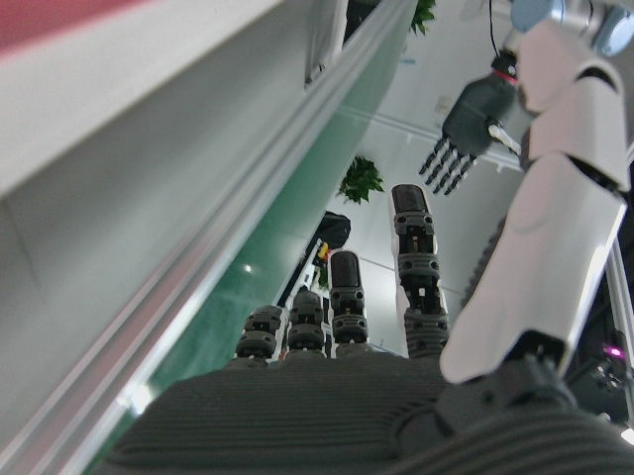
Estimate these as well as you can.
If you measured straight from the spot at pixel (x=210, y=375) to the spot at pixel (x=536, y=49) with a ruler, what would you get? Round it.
11 cm
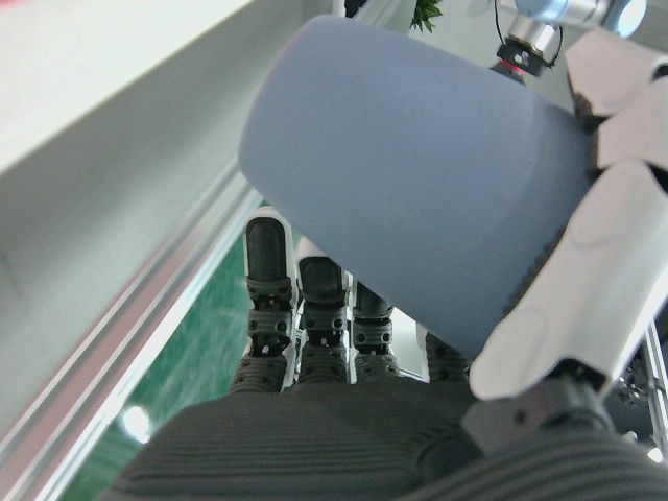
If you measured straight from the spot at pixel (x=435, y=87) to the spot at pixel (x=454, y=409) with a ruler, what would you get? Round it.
7 cm
